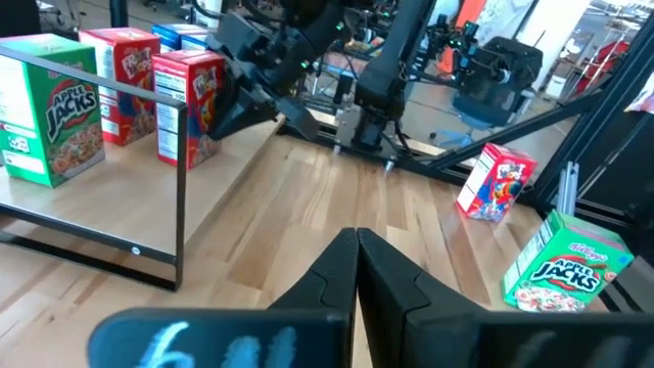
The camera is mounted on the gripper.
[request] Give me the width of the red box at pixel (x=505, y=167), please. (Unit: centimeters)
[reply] 8.2 centimeters
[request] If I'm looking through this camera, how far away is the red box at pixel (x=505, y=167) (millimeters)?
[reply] 510 millimeters
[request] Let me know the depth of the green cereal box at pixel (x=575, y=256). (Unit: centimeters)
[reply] 35.0 centimeters
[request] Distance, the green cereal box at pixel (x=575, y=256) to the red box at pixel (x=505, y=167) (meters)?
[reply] 0.191 meters
